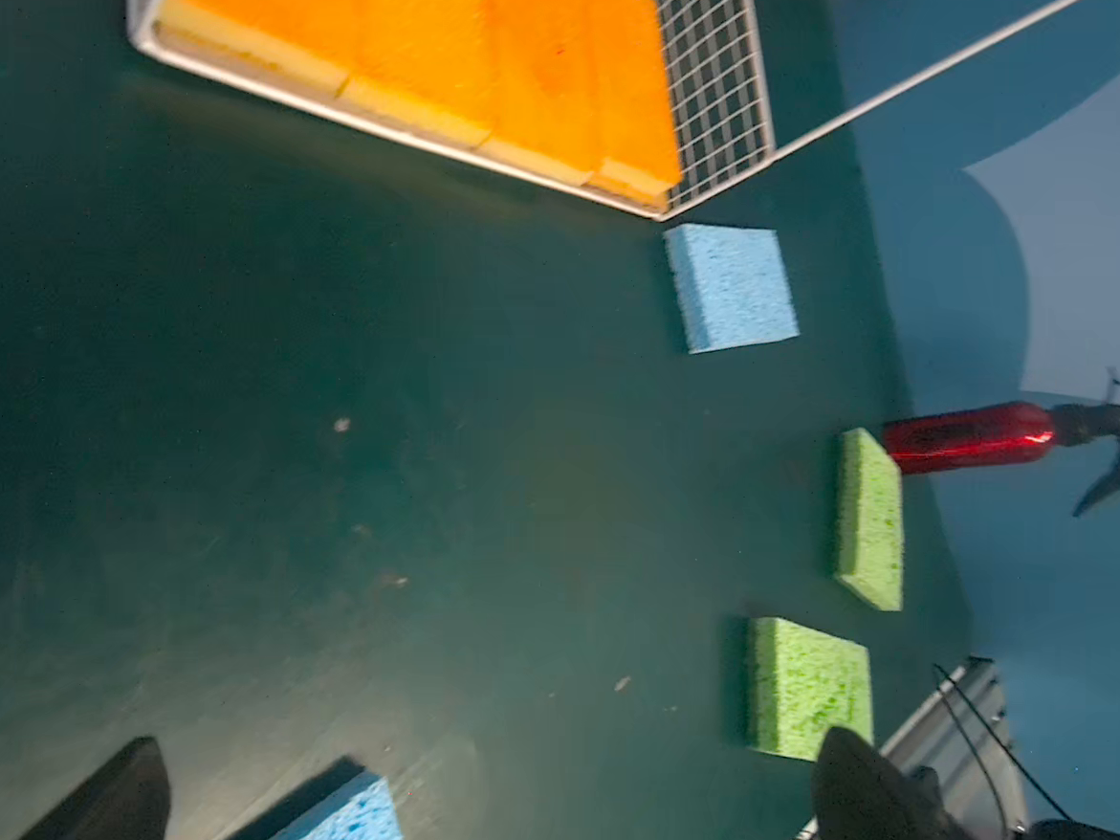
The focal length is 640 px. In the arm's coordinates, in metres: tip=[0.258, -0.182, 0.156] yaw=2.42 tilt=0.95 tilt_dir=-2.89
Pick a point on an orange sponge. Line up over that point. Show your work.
Orange sponge: pixel (424, 73)
Going straight down, the gripper lands at: (195, 676)
Error right in the picture ≈ 0.054 m
Error up in the picture ≈ 0.214 m
Picture right, in the arm's axes = (cos(yaw), sin(yaw)) = (cos(2.42), sin(2.42)) = (-0.751, 0.661)
Picture up, in the arm's axes = (-sin(yaw), cos(yaw)) = (-0.661, -0.751)
Move = error right × picture right + error up × picture up = 0.054 × (-0.751, 0.661) + 0.214 × (-0.661, -0.751) = (-0.182, -0.125) m
Target = tip + move = (0.258, -0.182) + (-0.182, -0.125) = (0.076, -0.307) m
Distance to move = √((-0.182)² + (-0.125)²) = 0.221 m
Lined up already (within 0.02 m)? 0.221 ≥ 0.02, so no
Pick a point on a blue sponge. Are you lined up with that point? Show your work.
Blue sponge: pixel (724, 260)
Going straight down, the gripper lands at: (195, 676)
Error right in the picture ≈ 0.302 m
Error up in the picture ≈ 0.217 m
Picture right, in the arm's axes = (cos(yaw), sin(yaw)) = (cos(2.42), sin(2.42)) = (-0.751, 0.661)
Picture up, in the arm's axes = (-sin(yaw), cos(yaw)) = (-0.661, -0.751)
Move = error right × picture right + error up × picture up = 0.302 × (-0.751, 0.661) + 0.217 × (-0.661, -0.751) = (-0.370, 0.037) m
Target = tip + move = (0.258, -0.182) + (-0.370, 0.037) = (-0.112, -0.145) m
Distance to move = √((-0.370)² + 0.037²) = 0.372 m
Lined up (within 0.02 m)? 0.372 ≥ 0.02, so no
